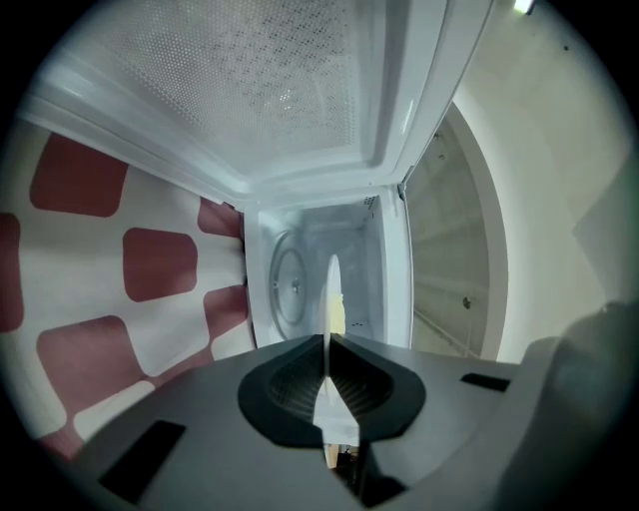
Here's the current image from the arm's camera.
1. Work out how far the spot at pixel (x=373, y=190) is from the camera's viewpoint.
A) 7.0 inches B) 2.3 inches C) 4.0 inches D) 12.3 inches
A) 7.0 inches
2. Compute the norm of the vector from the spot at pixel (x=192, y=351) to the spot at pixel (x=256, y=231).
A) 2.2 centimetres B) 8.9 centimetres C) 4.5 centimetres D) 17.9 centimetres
D) 17.9 centimetres
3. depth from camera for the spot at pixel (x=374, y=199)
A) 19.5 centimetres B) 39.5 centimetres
A) 19.5 centimetres
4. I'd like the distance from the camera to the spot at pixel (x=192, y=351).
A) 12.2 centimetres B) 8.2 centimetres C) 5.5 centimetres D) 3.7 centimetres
A) 12.2 centimetres
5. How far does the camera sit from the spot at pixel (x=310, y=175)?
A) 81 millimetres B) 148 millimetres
B) 148 millimetres
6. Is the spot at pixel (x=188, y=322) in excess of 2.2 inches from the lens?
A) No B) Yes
B) Yes
